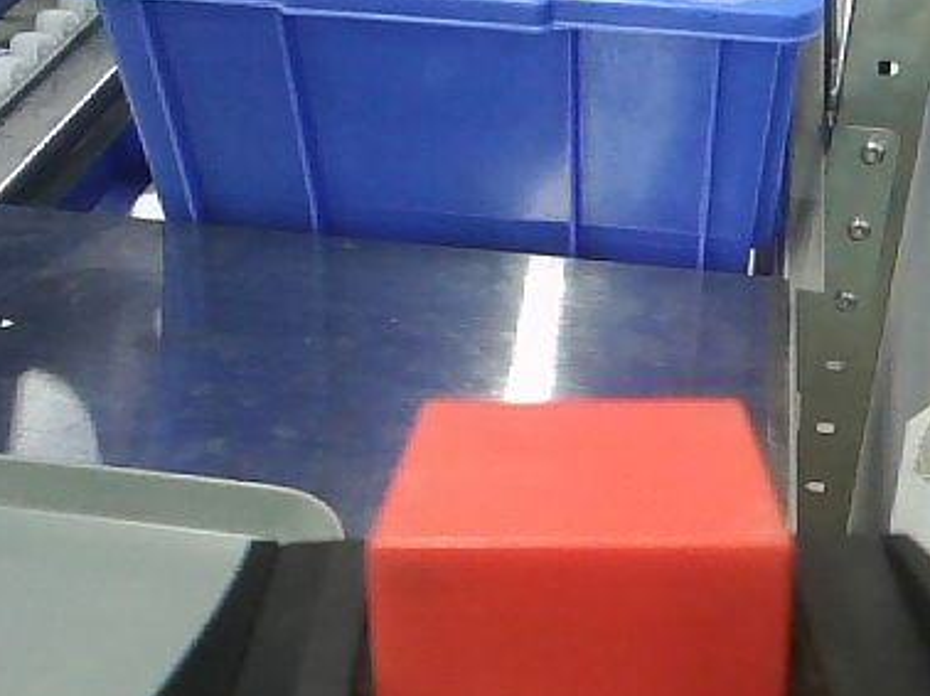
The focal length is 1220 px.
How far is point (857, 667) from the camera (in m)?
0.093
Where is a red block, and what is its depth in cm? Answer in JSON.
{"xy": [579, 603], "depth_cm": 9.5}
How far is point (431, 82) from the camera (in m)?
0.564
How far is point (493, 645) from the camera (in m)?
0.096
